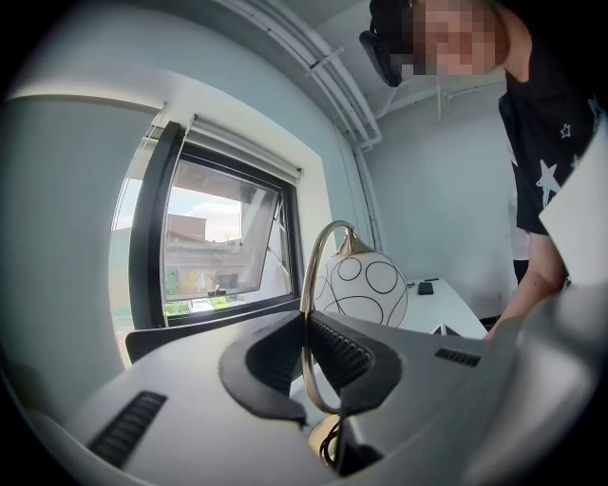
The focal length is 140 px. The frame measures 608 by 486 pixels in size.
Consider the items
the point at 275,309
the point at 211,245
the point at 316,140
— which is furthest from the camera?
the point at 316,140

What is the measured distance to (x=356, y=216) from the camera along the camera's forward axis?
119.7 centimetres

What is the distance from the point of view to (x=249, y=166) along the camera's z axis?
699 mm

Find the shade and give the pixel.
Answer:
[366, 290]

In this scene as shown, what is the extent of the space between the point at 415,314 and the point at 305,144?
114.1 centimetres

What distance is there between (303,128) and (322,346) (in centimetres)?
102.8

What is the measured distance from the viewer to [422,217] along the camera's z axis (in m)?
1.50

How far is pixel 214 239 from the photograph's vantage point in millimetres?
661

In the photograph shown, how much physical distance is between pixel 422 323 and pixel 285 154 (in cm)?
117.3

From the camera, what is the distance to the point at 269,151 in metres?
0.74

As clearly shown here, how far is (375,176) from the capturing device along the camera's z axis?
187.4 centimetres

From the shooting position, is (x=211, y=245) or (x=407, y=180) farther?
(x=407, y=180)

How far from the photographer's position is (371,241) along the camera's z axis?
1520 mm

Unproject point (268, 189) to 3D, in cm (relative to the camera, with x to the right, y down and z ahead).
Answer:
(-22.8, -34.9, 88.2)

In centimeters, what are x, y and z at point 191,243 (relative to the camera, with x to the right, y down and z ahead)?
(-51.8, 0.1, 56.5)

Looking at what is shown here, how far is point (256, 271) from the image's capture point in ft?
3.36

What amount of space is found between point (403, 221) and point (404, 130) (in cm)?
144.2

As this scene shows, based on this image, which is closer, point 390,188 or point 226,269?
point 226,269
